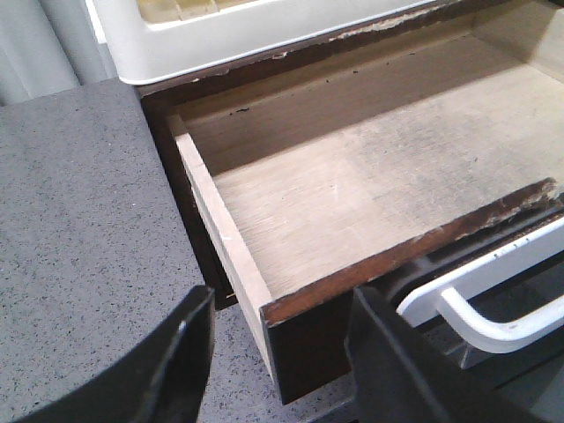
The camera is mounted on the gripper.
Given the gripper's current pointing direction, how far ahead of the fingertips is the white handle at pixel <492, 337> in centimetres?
Approximately 4.4 cm.

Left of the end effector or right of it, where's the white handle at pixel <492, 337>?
Right.

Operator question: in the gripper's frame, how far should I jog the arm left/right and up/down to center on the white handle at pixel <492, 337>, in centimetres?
Right 8.4 cm; down 4.2 cm.

